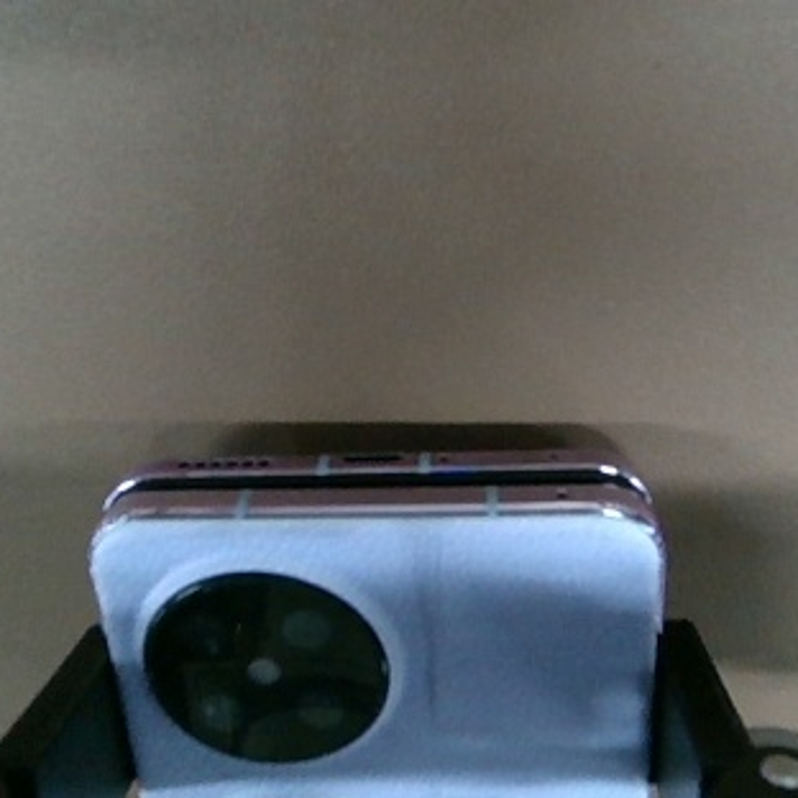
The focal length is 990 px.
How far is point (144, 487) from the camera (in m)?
0.134
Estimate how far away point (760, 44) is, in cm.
11.6
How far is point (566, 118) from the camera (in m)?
0.122
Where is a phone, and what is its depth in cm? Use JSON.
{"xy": [387, 656], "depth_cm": 12.9}
